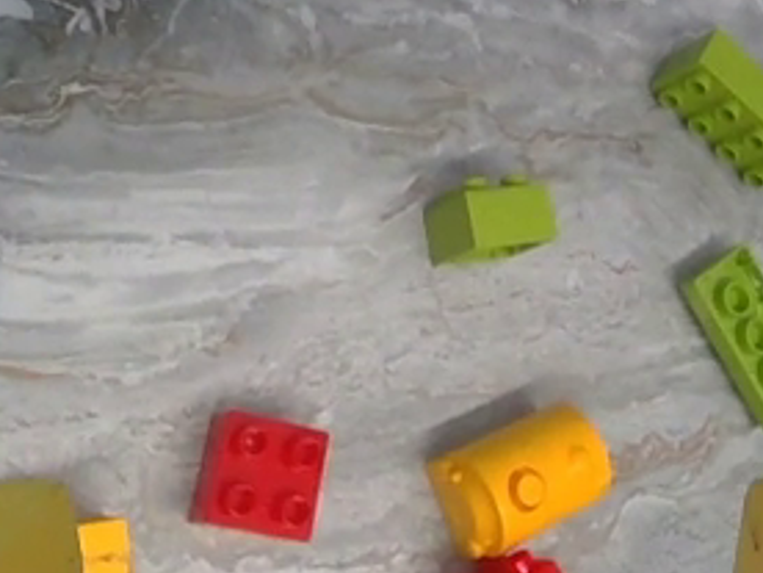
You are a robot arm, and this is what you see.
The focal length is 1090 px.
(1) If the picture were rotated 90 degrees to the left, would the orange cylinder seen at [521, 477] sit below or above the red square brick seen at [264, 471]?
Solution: above
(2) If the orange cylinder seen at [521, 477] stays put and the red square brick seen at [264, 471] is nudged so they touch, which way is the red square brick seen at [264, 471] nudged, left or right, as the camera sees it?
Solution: right
